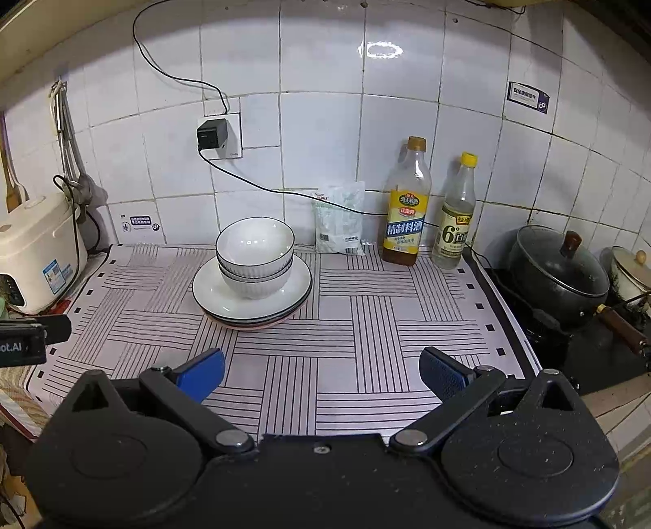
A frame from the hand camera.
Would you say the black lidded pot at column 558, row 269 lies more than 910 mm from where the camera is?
no
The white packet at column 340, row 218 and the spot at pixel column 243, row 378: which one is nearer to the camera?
The nearer one is the spot at pixel column 243, row 378.
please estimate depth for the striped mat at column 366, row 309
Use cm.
The striped mat at column 366, row 309 sits about 50.6 cm away.
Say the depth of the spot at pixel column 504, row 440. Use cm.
I'd estimate 4.9 cm.
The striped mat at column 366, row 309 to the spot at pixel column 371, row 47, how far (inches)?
approx 18.4 in
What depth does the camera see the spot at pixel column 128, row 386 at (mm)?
That's 77 mm.
